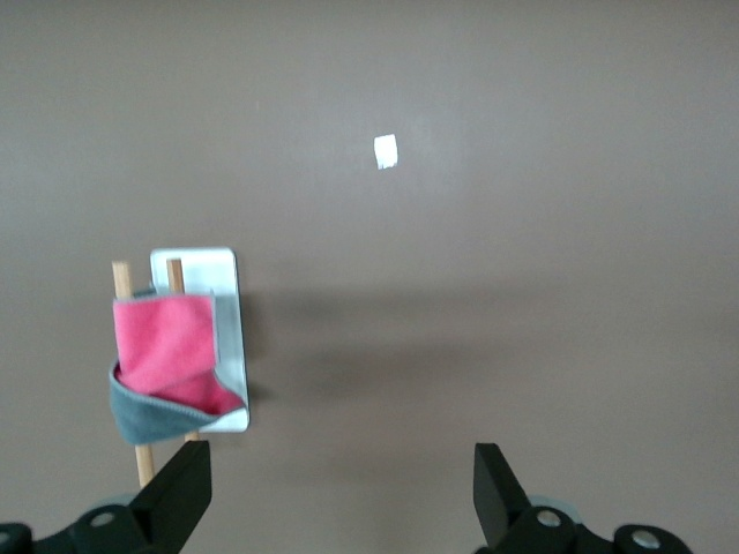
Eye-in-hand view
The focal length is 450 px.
**Question:** side-to-side offset of the white tray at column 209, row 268 from fingertips
Answer in centimetres.
**Answer:** Left: 19.4 centimeters

**Question:** how far is the white tray in front of gripper along the direction its pointing
Answer in centimetres.
**Answer:** 39.7 centimeters

